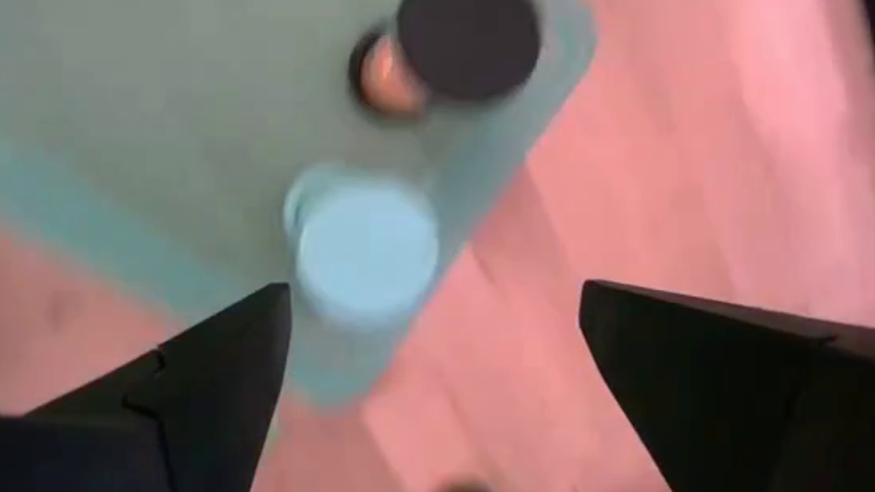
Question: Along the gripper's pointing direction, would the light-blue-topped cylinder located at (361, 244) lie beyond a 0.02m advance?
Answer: yes

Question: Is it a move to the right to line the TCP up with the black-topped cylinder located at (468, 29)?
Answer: yes

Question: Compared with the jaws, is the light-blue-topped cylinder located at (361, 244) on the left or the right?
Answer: left

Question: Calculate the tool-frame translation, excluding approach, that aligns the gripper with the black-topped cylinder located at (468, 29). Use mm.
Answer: right 12mm, then up 54mm

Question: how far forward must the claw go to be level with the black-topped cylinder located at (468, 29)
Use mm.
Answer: 70mm

